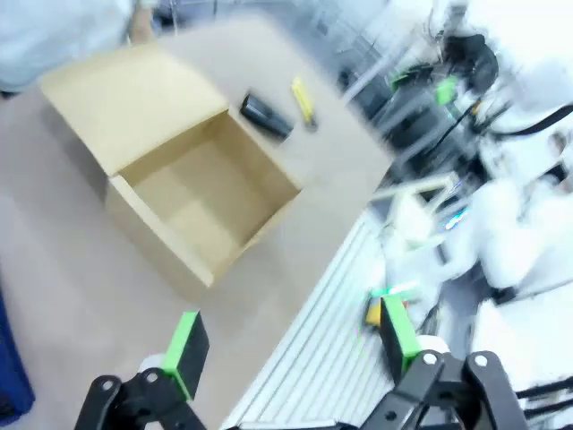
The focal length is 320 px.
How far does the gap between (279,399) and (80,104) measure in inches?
24.34

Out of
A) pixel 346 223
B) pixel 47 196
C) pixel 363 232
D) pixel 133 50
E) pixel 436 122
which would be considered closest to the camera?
pixel 47 196

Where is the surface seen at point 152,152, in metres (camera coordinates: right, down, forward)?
(-0.179, -0.088, 0.399)

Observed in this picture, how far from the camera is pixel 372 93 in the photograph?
2.702 metres

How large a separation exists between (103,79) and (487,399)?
0.523 m

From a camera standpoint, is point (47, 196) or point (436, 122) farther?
point (436, 122)

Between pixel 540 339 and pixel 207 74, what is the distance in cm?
283.8

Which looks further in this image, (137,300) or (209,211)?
(209,211)

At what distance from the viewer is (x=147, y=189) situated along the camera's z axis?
459 mm

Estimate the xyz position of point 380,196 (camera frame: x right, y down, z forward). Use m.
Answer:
(0.430, -0.106, 1.458)

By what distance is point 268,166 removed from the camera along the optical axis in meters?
0.535

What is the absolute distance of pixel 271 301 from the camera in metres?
0.512

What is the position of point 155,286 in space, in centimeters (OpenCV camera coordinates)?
(-18.1, 9.1, 41.4)

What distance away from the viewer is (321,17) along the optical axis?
317.8 cm

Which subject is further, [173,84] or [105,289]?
[173,84]

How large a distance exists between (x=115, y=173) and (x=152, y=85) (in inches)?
6.69

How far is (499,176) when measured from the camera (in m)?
1.992

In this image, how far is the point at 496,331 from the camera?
120.8 cm

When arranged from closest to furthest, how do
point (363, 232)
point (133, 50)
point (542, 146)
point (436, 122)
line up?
point (133, 50)
point (363, 232)
point (542, 146)
point (436, 122)

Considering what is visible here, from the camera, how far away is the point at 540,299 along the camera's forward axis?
2.214 m

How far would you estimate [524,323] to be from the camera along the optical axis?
2176 mm

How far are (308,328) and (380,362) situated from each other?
0.840 ft

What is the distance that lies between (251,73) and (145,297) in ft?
1.815
